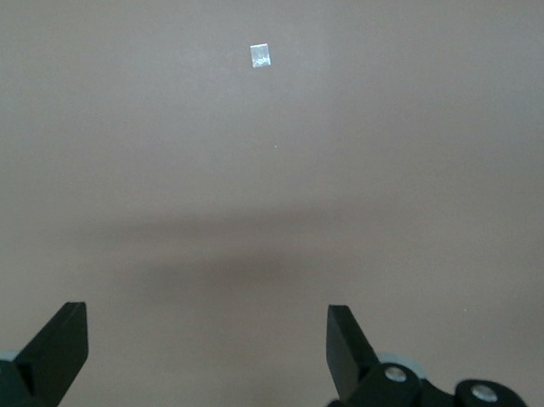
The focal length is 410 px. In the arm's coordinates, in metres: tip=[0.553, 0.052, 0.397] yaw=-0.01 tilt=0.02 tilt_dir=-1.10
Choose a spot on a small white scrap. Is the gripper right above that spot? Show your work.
Small white scrap: at (259, 52)
Where the gripper would land: (224, 174)
Gap right in the picture ≈ 0.051 m
Gap up in the picture ≈ 0.166 m
Picture right, in the arm's axes = (cos(yaw), sin(yaw)) = (cos(-0.01), sin(-0.01)) = (1.000, -0.010)
Picture up, in the arm's axes = (-sin(yaw), cos(yaw)) = (0.010, 1.000)
Move = gap right * picture right + gap up * picture up = 0.051 * (1.000, -0.010) + 0.166 * (0.010, 1.000) = (0.053, 0.165) m
New position = tip + move = (0.553, 0.052) + (0.053, 0.165) = (0.606, 0.217) m
Length of the move = sqrt(0.053^2 + 0.165^2) = 0.173 m
Lined up (within 0.02 m)? 0.173 >= 0.02, so no
